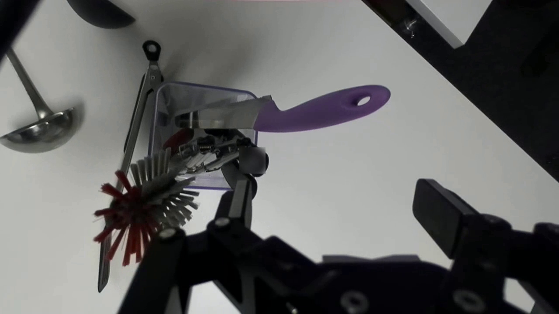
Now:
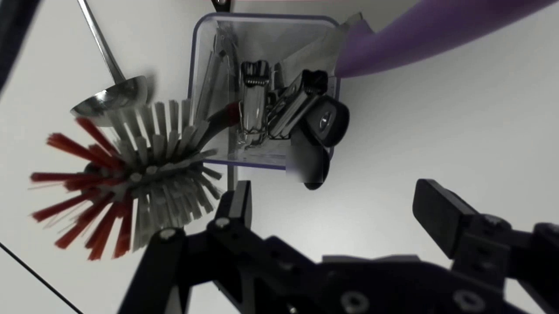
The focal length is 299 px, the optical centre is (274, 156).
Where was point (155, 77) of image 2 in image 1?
[83, 105]
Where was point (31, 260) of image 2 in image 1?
out of view
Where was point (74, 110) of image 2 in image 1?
[6, 138]
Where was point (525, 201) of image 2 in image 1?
[364, 201]
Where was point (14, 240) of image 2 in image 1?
out of view
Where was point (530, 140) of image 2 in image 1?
[365, 162]
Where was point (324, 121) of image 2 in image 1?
[253, 161]
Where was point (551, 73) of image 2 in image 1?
[375, 120]
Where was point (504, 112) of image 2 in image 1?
[351, 143]
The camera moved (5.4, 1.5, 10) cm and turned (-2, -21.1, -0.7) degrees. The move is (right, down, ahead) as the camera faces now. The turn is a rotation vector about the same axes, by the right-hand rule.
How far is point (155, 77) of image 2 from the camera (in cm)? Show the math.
In image 1: (83, 105)
Lens distortion: small
Without the rotation = (83, 105) rotated by (2, 21.1, 0.7) degrees = (213, 101)
Disparity in x = 213 - 155 = 58 px
Pixels from centre = 213 - 274 = -61 px
Depth = (focal length × move right - pixels from centre × move ahead) / disparity = (299 × 5.4 - (-61) × 10) / 58 = (1614.6 - (-610)) / 58 = 2224.6 / 58 = 38.4 cm
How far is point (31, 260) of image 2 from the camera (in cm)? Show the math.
In image 1: out of view, so can't triangulate
Depth ≈ 41.2 cm
